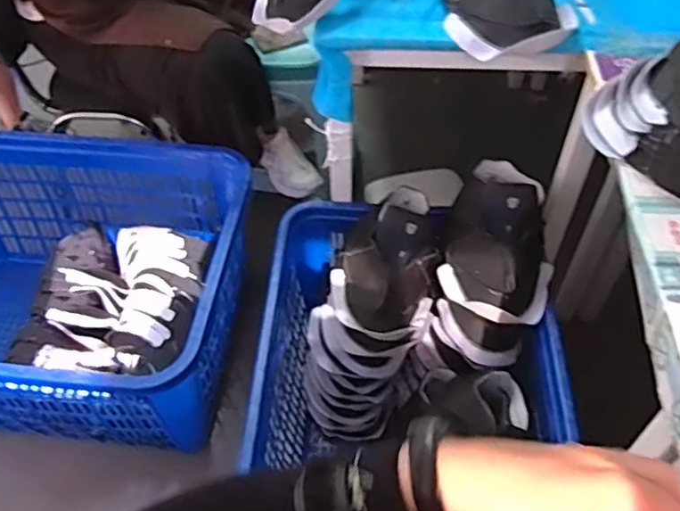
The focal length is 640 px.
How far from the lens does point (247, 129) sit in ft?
4.48

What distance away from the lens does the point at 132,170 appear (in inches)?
58.84

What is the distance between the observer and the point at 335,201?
1297mm

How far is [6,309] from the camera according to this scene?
163.4 cm

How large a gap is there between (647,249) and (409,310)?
1.706 feet

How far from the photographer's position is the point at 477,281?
112.4 cm

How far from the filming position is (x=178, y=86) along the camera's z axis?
1291mm

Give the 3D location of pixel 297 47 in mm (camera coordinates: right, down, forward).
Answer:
(-104, -494, 1525)

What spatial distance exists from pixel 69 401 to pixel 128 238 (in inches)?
19.06

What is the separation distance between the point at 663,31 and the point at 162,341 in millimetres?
1078

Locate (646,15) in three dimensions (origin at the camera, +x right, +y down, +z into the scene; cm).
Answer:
(49.1, -38.4, 104.4)

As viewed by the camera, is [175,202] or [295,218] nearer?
[295,218]

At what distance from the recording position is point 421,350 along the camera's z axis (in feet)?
4.28

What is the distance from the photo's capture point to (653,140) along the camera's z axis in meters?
0.77

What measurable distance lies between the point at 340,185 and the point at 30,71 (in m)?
0.81

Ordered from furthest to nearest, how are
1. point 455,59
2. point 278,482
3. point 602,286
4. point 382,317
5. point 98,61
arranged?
point 602,286 > point 98,61 > point 382,317 > point 455,59 > point 278,482

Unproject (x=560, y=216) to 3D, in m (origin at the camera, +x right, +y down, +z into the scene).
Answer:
(0.397, -0.070, 1.166)

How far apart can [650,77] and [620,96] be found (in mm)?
39

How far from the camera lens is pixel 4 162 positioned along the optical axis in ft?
4.83

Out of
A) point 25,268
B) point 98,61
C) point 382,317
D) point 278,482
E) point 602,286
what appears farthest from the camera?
point 25,268

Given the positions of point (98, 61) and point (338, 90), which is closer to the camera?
point (338, 90)

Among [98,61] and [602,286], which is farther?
[602,286]

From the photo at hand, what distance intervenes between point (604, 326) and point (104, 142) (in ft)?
4.20
